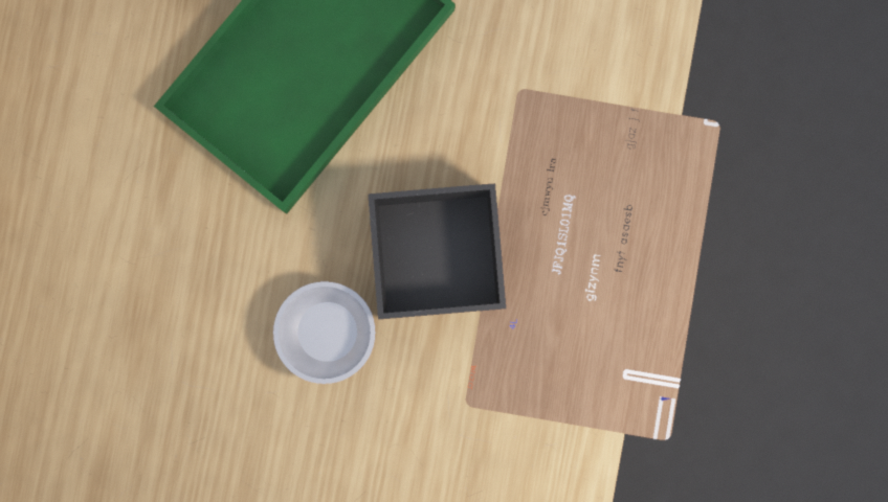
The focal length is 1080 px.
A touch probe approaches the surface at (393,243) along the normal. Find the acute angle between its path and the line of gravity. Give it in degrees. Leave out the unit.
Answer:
0
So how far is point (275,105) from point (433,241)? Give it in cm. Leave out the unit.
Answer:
21.5
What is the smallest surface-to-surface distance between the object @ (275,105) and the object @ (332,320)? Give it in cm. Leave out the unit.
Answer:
7.8
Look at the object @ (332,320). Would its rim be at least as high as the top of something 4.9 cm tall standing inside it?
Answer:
No
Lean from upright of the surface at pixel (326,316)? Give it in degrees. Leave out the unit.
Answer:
90
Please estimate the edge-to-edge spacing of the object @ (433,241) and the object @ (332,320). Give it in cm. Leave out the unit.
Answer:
0.7
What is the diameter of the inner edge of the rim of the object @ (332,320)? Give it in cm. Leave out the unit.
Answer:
9.2
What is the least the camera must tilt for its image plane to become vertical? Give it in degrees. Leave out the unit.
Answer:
87
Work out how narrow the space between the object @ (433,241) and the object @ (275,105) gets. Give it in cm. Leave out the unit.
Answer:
6.0
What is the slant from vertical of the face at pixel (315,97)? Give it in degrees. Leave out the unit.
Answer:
90
